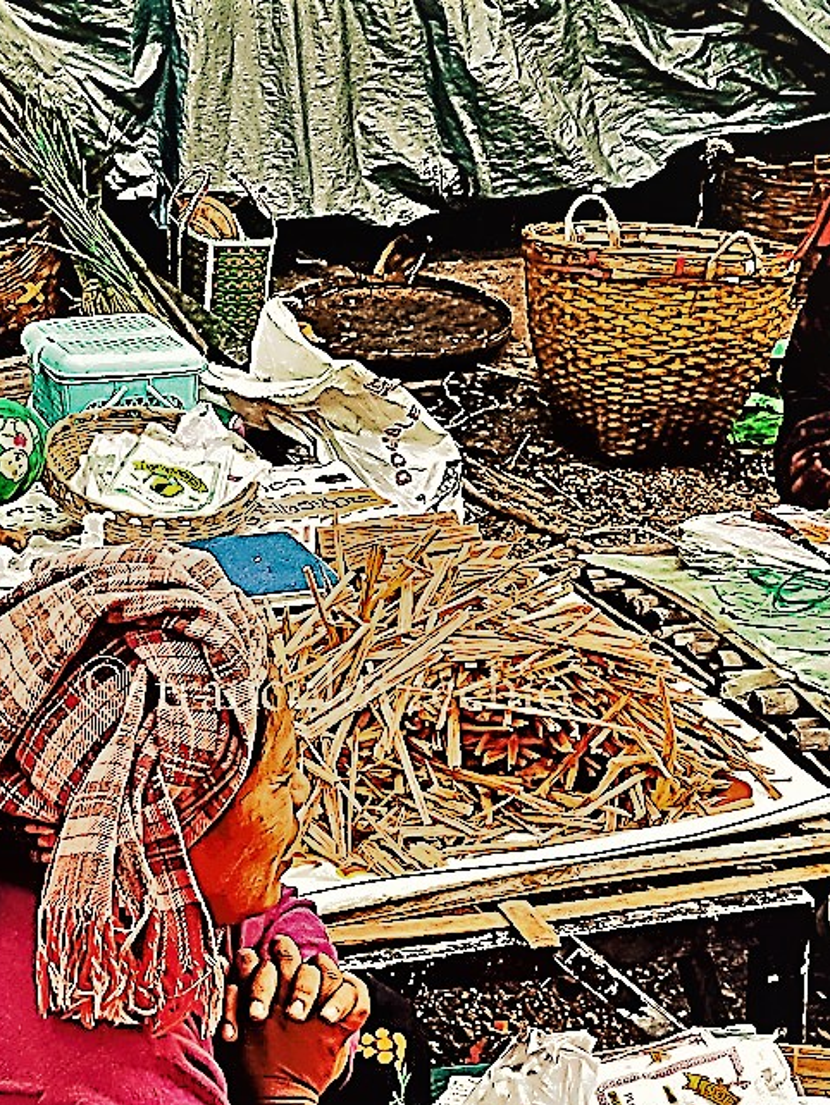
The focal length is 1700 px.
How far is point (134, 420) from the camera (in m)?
2.084
